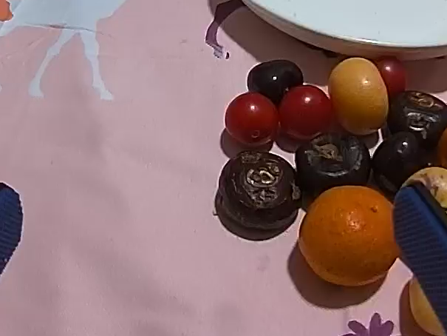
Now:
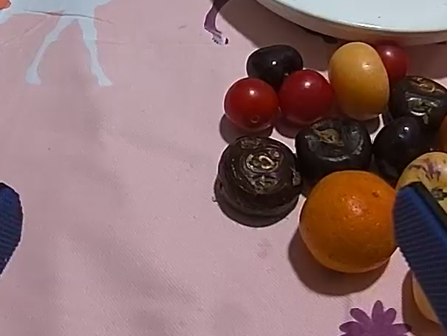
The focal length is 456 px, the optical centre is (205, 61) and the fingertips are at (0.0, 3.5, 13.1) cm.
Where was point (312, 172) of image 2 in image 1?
[311, 187]
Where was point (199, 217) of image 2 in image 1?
[200, 232]
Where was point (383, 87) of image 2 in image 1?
[382, 103]
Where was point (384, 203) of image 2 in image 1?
[382, 218]
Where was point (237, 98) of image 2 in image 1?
[238, 112]
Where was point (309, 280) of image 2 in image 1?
[308, 293]
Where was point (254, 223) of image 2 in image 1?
[254, 237]
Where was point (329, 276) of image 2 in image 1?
[327, 289]
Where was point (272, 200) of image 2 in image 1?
[271, 215]
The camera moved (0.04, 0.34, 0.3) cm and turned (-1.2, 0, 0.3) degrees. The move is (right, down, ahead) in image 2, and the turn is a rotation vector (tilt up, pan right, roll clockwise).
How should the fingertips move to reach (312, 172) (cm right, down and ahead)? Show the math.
Same point in image 1: (311, 187)
Lens distortion: small
Without the rotation = (311, 187) rotated by (1.2, 0, -0.3) degrees = (311, 176)
Parallax in y = 176 - 172 = 4 px, too small to triangulate
Depth by eye ~ 21.4 cm
Right of the camera ~ 5.2 cm
Down from the camera ~ 5.4 cm
Offset = (right, down, depth) - fingertips = (5.2, 5.4, 21.4) - (0.0, 3.5, 13.1) = (5.2, 1.9, 8.3) cm
Between the fingers? no
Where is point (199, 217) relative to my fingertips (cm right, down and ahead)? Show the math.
Same point in image 1: (200, 232)
Lens distortion: small
Without the rotation = (200, 232) rotated by (1.2, 0, -0.3) degrees = (201, 221)
Parallax in y = 221 - 217 = 4 px, too small to triangulate
Depth by eye ~ 21.4 cm
Right of the camera ~ -0.3 cm
Down from the camera ~ 7.7 cm
Offset = (right, down, depth) - fingertips = (-0.3, 7.7, 21.4) - (0.0, 3.5, 13.1) = (-0.3, 4.2, 8.3) cm
Between the fingers? no
